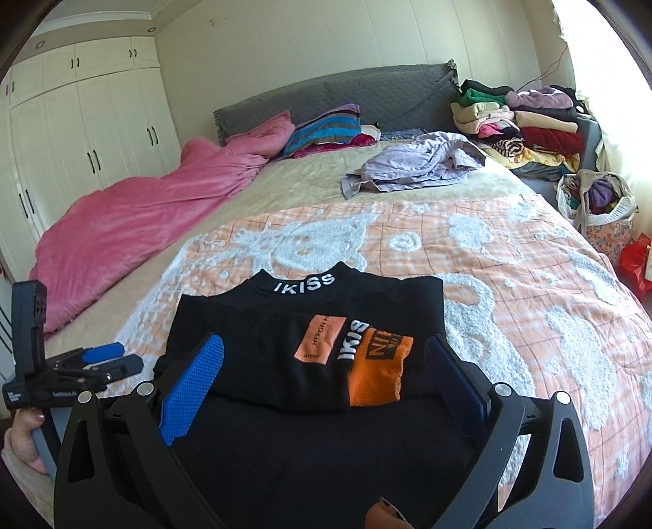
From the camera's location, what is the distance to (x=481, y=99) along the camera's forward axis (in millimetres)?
1094

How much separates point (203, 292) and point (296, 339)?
0.844ft

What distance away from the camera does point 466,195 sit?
587mm

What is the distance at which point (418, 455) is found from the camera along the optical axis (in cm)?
15.0

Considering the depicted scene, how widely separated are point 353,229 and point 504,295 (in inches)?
12.96

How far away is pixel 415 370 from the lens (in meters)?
0.222

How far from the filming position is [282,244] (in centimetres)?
53.4

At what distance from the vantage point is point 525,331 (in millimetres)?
222

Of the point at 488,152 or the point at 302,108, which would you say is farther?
the point at 302,108

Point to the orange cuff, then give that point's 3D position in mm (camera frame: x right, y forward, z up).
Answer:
(377, 372), at (51, 220, -101)

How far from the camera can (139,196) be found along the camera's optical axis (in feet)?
2.318

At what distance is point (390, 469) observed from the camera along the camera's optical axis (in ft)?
0.480

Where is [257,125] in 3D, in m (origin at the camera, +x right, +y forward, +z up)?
(-0.591, 1.906, 1.252)

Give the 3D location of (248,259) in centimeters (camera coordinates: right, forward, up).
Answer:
(-16.0, 51.2, 1.6)

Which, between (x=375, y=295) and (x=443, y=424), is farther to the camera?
(x=375, y=295)

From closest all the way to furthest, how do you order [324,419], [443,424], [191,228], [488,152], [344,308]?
[443,424] < [324,419] < [344,308] < [191,228] < [488,152]

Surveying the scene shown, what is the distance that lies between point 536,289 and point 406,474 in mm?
299

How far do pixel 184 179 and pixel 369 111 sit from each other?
1.458 metres

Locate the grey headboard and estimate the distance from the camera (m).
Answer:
[387,98], 1.559 m
